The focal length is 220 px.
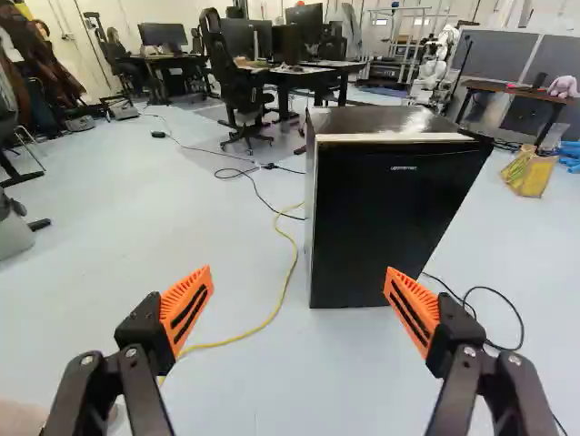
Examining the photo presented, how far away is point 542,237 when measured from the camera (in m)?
1.356

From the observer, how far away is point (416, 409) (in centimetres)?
70.6

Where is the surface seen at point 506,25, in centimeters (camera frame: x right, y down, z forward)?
(289.0, -257.1, 269.7)

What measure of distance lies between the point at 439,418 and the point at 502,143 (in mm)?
3940

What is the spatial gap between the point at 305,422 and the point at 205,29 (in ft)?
8.909

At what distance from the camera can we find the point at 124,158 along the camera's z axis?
98.71 inches

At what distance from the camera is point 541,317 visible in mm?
937

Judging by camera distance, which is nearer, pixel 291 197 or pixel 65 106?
pixel 291 197

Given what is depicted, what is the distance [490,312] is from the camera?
971mm

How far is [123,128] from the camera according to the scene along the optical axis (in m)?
3.429

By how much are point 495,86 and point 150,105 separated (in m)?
5.869

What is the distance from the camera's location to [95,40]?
4556 mm

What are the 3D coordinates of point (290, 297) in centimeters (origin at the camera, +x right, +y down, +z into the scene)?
(0.4, 40.4, 107.9)

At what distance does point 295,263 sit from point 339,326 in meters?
0.417

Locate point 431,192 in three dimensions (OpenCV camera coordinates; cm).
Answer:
(42.0, -7.4, 62.5)

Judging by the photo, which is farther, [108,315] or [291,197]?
[291,197]

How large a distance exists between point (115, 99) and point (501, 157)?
20.144ft

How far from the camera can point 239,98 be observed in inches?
84.77

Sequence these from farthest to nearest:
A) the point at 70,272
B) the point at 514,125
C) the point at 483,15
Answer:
the point at 483,15 → the point at 514,125 → the point at 70,272

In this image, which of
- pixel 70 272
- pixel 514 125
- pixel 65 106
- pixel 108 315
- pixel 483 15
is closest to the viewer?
pixel 108 315

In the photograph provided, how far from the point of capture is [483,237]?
137.3 centimetres

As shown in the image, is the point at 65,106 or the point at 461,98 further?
the point at 65,106

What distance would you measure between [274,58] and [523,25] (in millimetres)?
3376
